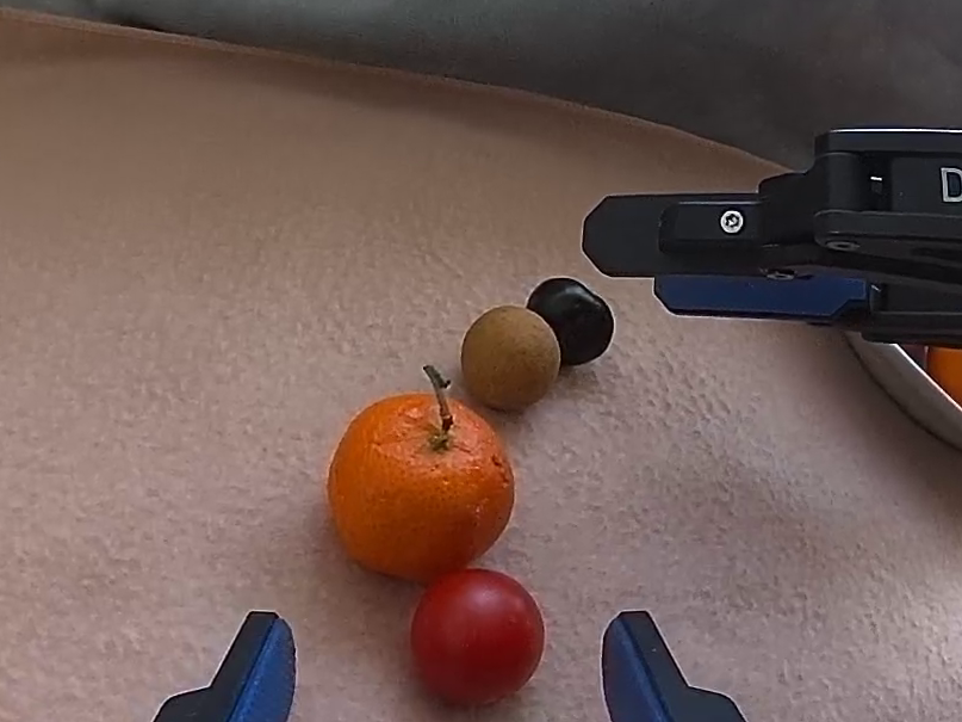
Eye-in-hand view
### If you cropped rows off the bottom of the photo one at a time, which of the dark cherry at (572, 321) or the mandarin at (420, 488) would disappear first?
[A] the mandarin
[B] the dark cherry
A

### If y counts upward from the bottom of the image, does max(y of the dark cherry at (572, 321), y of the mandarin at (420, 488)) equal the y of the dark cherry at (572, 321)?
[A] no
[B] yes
B

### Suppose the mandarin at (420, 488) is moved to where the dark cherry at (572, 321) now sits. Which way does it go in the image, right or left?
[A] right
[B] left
A

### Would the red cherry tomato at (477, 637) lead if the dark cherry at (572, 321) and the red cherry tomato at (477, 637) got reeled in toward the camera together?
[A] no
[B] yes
B

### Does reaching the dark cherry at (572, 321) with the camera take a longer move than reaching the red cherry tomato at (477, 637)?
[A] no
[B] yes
B

